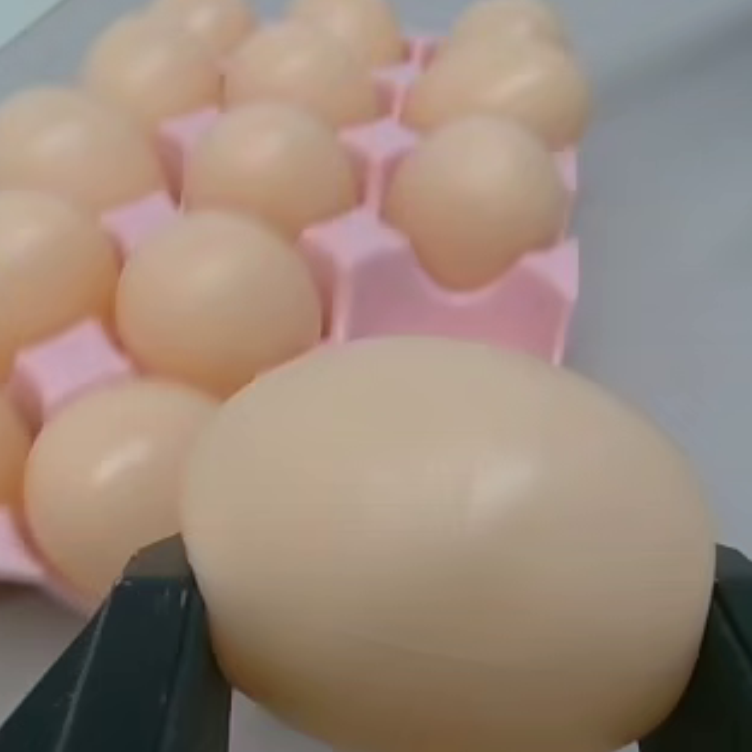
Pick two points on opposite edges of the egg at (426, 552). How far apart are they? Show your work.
True span ≈ 4.5 cm
Opposite edges: (181, 503), (706, 608)
Span in the image = √((706 - 181)² + (608 - 503)²) = 535 px
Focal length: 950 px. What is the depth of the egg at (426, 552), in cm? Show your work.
Distance = focal length × true span / span in the image = 950 × 4.5 / 535 = 8.0 cm
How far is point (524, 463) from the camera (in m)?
0.076
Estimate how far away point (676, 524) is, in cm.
7.8
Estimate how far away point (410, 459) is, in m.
0.076
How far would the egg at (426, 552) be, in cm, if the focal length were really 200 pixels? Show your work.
Distance = focal length × true span / span in the image = 200 × 4.5 / 535 = 1.7 cm
